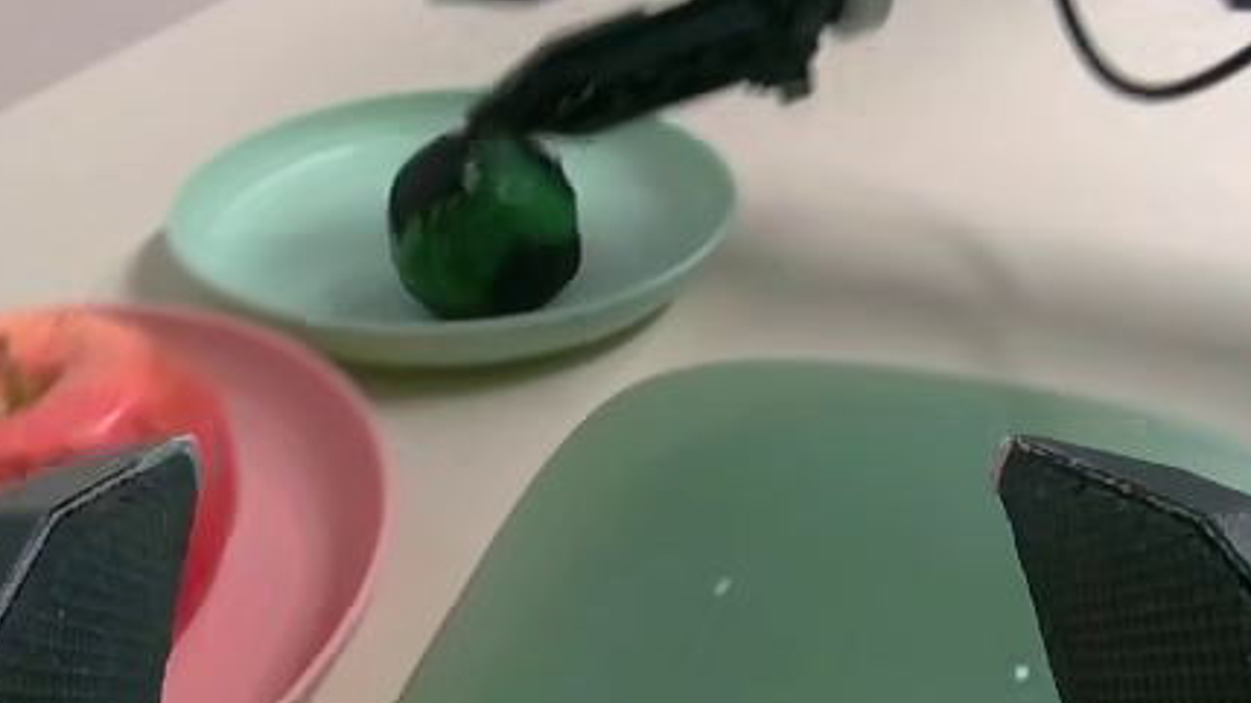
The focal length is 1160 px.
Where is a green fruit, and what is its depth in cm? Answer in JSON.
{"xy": [482, 205], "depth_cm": 32.5}
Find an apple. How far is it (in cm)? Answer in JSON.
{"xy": [10, 395], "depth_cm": 22.3}
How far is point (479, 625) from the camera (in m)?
0.250
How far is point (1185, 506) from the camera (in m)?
0.076
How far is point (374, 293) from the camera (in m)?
0.372
